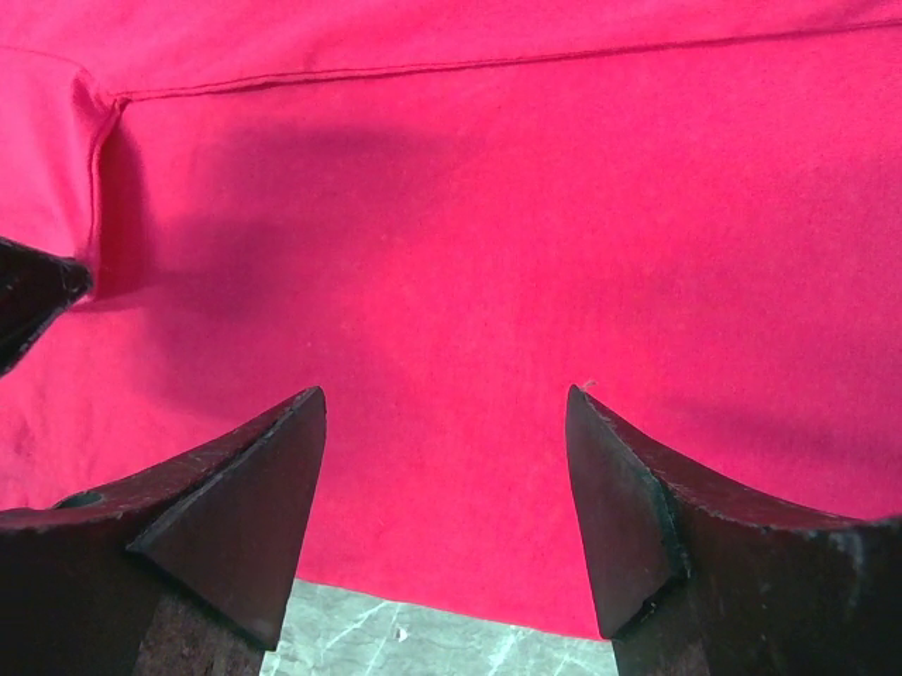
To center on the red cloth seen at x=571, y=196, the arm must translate right.
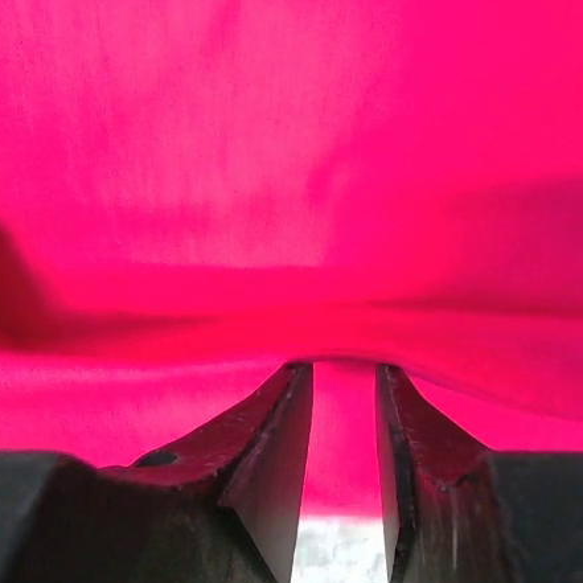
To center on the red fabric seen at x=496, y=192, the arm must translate right.
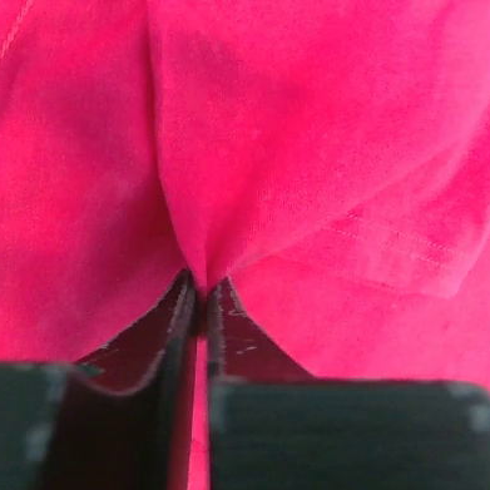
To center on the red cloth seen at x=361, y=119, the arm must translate right.
